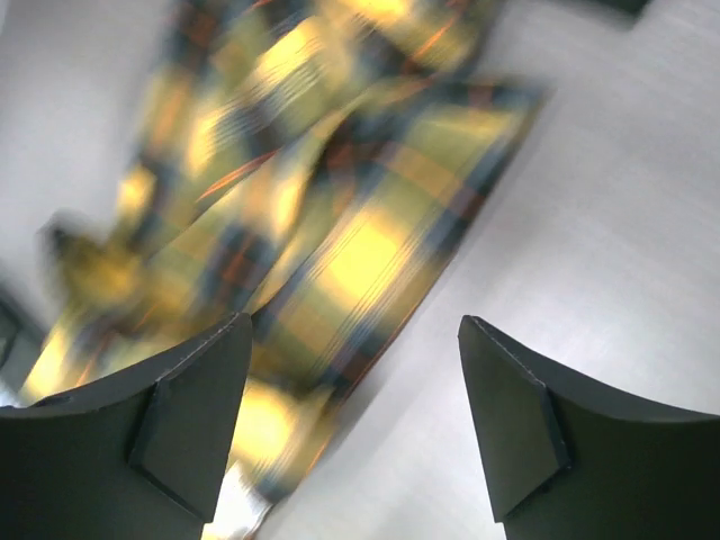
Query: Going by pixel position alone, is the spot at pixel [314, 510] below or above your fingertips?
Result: below
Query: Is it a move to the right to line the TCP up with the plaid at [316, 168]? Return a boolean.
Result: false
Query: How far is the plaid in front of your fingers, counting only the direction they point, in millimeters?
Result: 142
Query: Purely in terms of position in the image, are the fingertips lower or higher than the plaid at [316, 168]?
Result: lower
